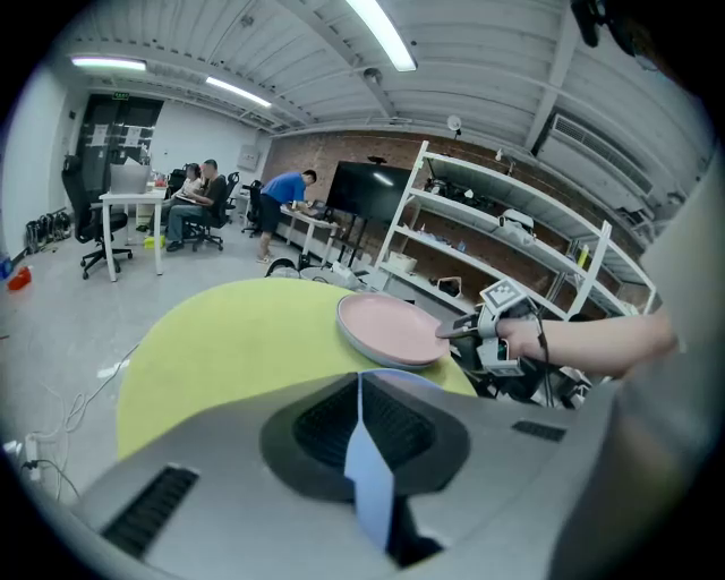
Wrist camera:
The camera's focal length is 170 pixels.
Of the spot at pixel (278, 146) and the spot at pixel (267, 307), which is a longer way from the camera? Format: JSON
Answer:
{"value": "spot at pixel (278, 146)"}
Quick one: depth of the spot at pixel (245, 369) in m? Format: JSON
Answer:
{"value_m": 0.18}
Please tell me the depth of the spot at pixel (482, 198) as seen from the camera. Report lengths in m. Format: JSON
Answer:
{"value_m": 1.25}
